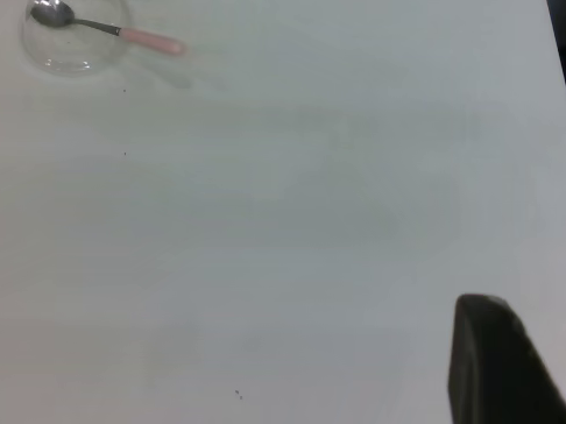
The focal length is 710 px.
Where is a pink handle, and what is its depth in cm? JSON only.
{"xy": [163, 44], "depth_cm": 55.3}
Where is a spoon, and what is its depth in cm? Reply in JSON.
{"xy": [49, 11], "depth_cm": 56.0}
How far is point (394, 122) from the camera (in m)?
0.533
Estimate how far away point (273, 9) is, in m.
0.577
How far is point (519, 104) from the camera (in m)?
0.547
